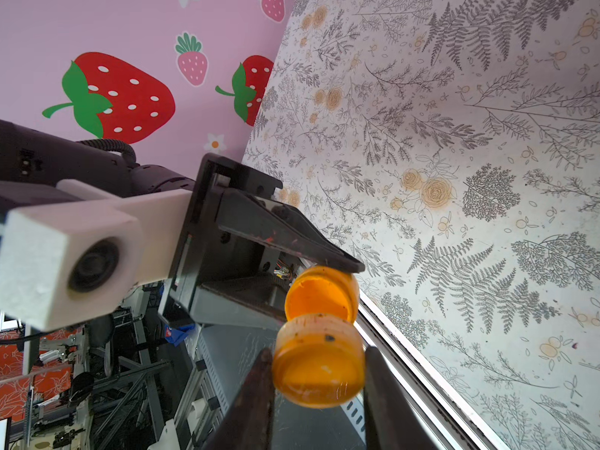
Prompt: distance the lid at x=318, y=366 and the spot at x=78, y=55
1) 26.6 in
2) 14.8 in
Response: 1

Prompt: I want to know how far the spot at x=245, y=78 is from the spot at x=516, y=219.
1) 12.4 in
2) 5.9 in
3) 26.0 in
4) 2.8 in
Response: 3

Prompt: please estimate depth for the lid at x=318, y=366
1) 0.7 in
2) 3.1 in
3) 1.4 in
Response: 2

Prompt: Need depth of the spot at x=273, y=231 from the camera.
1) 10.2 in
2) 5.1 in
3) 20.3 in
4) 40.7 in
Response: 2

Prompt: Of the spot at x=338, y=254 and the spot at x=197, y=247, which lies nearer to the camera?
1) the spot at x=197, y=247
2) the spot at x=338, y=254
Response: 2

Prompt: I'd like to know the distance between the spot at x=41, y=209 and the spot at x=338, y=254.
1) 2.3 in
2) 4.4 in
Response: 2

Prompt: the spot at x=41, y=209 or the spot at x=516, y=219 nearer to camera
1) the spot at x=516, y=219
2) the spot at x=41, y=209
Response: 2

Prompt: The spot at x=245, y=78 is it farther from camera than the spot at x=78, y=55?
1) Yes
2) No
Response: 1

